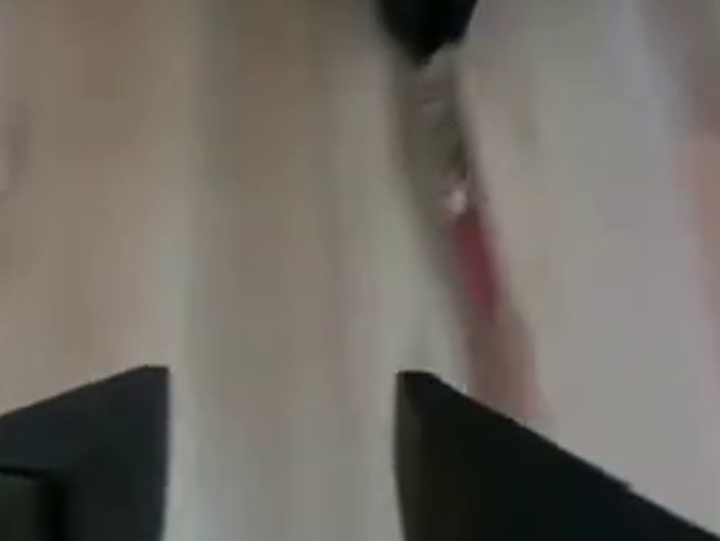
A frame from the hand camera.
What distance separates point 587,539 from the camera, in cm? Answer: About 7.1 cm.
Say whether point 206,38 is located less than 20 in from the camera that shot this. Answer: Yep.
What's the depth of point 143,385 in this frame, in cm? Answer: About 9.9 cm from the camera.
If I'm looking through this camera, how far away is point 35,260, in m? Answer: I'd estimate 0.165 m.
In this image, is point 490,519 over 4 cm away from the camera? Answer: Yep.
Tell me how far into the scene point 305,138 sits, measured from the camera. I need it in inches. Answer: It's about 8.0 in away.
